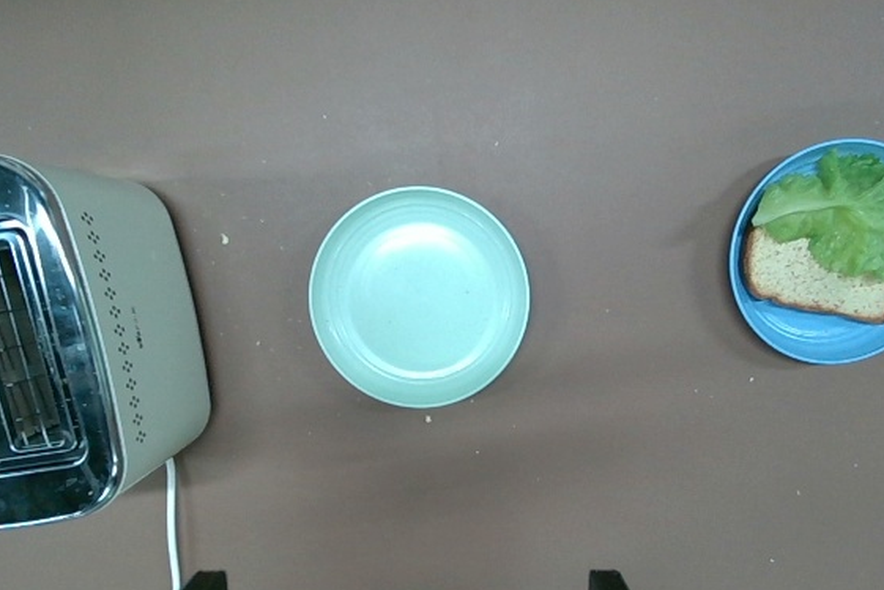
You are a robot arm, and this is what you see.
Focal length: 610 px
Does nudging the lettuce on its right side, as the camera sees it, move it closer or farther, relative to the toaster?
closer
Drawing a vertical divider line midway between the lettuce and the toaster, which side of it is the toaster on, right or left?
left
